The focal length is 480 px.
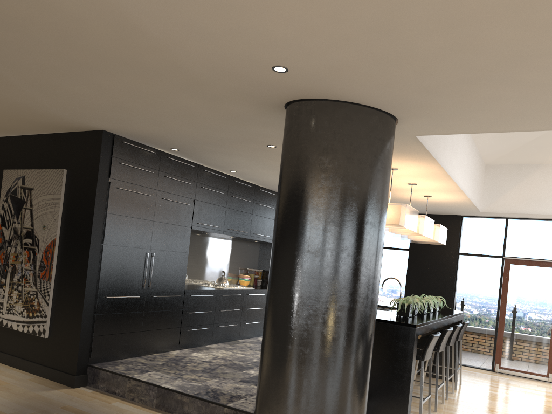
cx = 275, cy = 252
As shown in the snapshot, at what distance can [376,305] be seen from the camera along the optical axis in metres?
3.66

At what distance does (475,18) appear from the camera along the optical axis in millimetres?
2167

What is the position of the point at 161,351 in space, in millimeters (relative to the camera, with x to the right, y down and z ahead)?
(-1459, 1268, 6088)

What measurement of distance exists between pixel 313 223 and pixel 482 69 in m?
1.42

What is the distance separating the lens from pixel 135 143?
213 inches

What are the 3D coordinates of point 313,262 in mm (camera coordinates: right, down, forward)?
(268, 69, 3405)

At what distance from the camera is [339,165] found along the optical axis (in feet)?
11.2

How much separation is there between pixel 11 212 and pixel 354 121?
4389mm

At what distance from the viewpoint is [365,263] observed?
3510mm

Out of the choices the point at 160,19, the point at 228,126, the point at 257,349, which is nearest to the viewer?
the point at 160,19

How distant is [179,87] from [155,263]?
282 centimetres

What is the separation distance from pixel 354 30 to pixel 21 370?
511 cm

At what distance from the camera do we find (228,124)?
4.35 metres

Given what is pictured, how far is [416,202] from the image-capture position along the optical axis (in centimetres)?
779

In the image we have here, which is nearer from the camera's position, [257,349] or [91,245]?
[91,245]

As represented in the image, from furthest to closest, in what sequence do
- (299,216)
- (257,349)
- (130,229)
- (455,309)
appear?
(455,309), (257,349), (130,229), (299,216)

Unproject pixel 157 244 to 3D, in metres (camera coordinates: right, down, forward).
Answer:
(-1.45, -0.10, 5.84)

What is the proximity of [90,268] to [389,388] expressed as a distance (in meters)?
3.32

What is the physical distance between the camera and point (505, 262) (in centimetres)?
836

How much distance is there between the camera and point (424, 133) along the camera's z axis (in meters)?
4.00

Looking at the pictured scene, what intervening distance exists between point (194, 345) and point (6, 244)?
269cm

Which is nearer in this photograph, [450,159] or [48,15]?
[48,15]

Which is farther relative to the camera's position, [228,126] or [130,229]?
[130,229]
